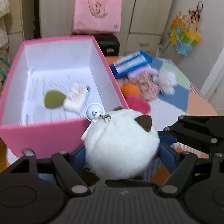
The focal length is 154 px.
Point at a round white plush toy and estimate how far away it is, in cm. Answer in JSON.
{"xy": [119, 144], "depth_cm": 12.7}
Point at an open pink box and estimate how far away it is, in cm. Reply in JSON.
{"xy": [39, 138], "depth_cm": 20.0}
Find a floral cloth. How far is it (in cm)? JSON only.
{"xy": [147, 86], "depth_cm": 41.3}
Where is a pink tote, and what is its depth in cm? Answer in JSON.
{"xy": [98, 15], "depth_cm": 87.1}
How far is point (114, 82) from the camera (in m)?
0.275
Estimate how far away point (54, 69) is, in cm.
42.5
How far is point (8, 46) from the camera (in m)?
0.924
